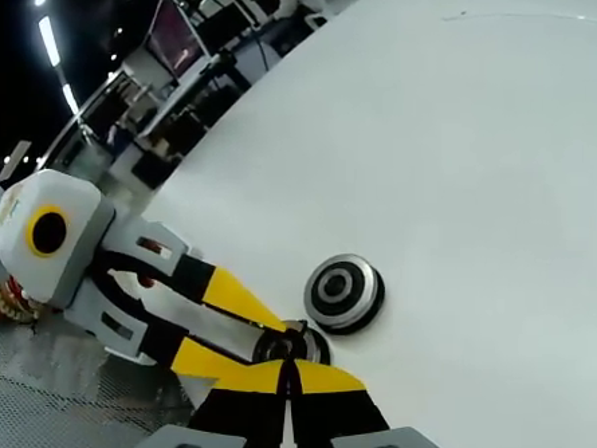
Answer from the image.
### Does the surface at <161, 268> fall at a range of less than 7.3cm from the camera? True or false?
false

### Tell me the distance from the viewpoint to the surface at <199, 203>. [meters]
The camera is 0.371m from the surface at <199, 203>.

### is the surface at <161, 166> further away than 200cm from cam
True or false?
true

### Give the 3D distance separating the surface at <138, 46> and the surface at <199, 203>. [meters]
Best guess: 5.586m.

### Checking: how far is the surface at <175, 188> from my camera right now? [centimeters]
Roughly 48.1cm.

